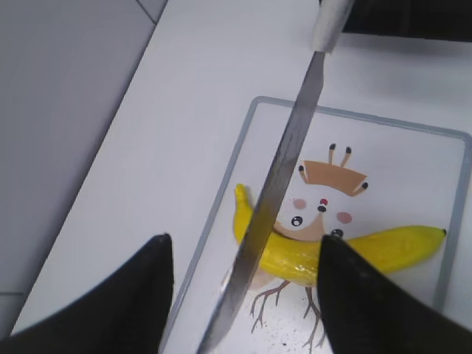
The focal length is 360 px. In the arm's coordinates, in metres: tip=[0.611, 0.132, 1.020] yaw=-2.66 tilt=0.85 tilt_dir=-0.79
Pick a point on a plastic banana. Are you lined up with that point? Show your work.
Plastic banana: pixel (391, 248)
Where the gripper would land if lowered straight down: (326, 310)
Offset right in the image ≈ 0.059 m
Offset up in the image ≈ 0.042 m
Image right, in the arm's axes = (cos(yaw), sin(yaw)) = (cos(-2.66), sin(-2.66)) = (-0.886, -0.463)
Image up, in the arm's axes = (-sin(yaw), cos(yaw)) = (0.463, -0.886)
Move = offset right * image right + offset up * image up = 0.059 * (-0.886, -0.463) + 0.042 * (0.463, -0.886) = (-0.033, -0.065) m
Goal = tip + move = (0.611, 0.132) + (-0.033, -0.065) = (0.578, 0.067) m
Length of the move = sqrt((-0.033)^2 + (-0.065)^2) = 0.073 m
Lined up (within 0.02 m)? 0.073 >= 0.02, so no
